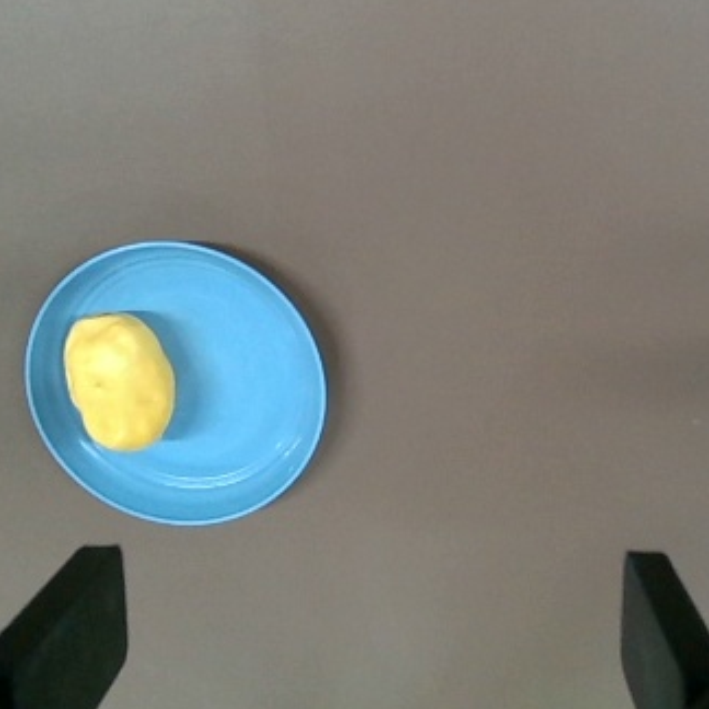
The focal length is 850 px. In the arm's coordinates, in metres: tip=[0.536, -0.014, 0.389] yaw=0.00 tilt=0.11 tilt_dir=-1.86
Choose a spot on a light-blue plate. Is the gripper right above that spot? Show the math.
Light-blue plate: at (241, 438)
Spot straight below the gripper: (434, 224)
Error right in the picture ≈ -0.133 m
Error up in the picture ≈ -0.147 m
Picture right, in the arm's axes = (cos(yaw), sin(yaw)) = (cos(0.00), sin(0.00)) = (1.000, 0.000)
Picture up, in the arm's axes = (-sin(yaw), cos(yaw)) = (0.000, 1.000)
Move = error right · picture right + error up · picture up = -0.133 · (1.000, 0.000) + (-0.147) · (0.000, 1.000) = (-0.133, -0.147) m
New position = tip + move = (0.536, -0.014) + (-0.133, -0.147) = (0.403, -0.161) m
Length of the move = √((-0.133)² + (-0.147)²) = 0.198 m
Lined up (within 0.02 m)? 0.198 ≥ 0.02, so no
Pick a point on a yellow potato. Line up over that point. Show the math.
Yellow potato: at (119, 373)
Spot straight below the gripper: (434, 224)
Error right in the picture ≈ -0.194 m
Error up in the picture ≈ -0.083 m
Picture right, in the arm's axes = (cos(yaw), sin(yaw)) = (cos(0.00), sin(0.00)) = (1.000, 0.000)
Picture up, in the arm's axes = (-sin(yaw), cos(yaw)) = (0.000, 1.000)
Move = error right · picture right + error up · picture up = -0.194 · (1.000, 0.000) + (-0.083) · (0.000, 1.000) = (-0.194, -0.083) m
New position = tip + move = (0.536, -0.014) + (-0.194, -0.083) = (0.342, -0.097) m
Length of the move = √((-0.194)² + (-0.083)²) = 0.211 m
Already lined up (within 0.02 m)? 0.211 ≥ 0.02, so no
